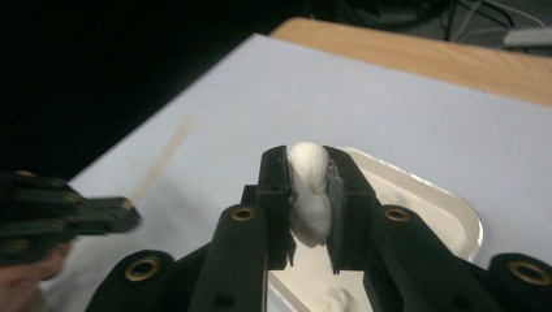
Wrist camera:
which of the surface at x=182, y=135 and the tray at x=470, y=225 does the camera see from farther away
It's the surface at x=182, y=135.

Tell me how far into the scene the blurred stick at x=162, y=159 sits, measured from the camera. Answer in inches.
Maybe 16.0in.

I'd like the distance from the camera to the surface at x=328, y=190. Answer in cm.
It's 9.5cm away.

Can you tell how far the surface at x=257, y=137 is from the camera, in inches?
Its depth is about 14.6in.

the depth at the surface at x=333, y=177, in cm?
I'd estimate 9.1cm.

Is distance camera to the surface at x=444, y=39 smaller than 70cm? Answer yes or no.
No.

